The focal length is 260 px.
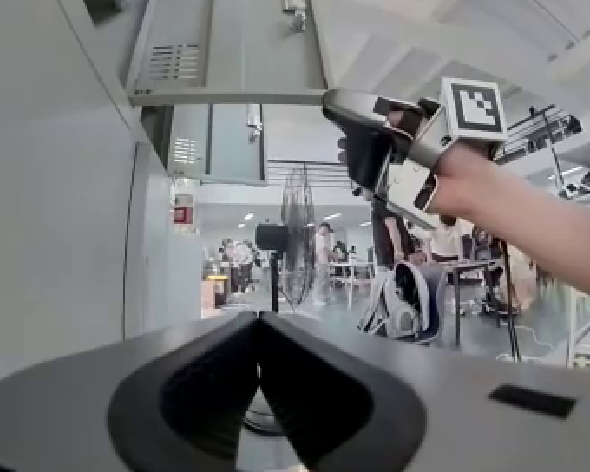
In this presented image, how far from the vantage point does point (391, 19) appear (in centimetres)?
134.1

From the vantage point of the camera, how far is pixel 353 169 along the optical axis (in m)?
0.320

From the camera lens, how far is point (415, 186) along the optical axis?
0.836ft

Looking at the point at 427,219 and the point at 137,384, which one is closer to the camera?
the point at 137,384

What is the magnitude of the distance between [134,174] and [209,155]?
32.1 cm

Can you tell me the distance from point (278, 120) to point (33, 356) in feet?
21.320

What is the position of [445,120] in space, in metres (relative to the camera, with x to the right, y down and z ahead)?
(0.151, -0.106, 0.228)

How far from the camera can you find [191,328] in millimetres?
91

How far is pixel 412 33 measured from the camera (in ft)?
4.782

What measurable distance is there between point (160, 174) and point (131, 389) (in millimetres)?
455

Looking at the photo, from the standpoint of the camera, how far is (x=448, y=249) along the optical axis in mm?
3244

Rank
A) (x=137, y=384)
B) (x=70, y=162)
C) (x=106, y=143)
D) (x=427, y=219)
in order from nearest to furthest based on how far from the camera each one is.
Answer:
(x=137, y=384) < (x=70, y=162) < (x=106, y=143) < (x=427, y=219)

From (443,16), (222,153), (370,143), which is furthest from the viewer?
(443,16)

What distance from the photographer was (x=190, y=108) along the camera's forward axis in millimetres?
562

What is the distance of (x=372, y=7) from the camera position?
1.243 m

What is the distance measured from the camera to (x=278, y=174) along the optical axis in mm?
6483

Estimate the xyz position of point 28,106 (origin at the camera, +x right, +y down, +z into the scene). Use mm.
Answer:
(-140, -64, 85)

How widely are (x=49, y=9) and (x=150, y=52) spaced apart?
23.8 centimetres

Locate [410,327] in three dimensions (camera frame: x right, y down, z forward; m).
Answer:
(0.655, 0.525, 1.465)

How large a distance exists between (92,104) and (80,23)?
67 millimetres

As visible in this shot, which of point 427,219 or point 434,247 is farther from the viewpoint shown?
point 434,247

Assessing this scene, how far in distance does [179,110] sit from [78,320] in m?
0.552

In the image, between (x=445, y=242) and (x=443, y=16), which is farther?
(x=445, y=242)
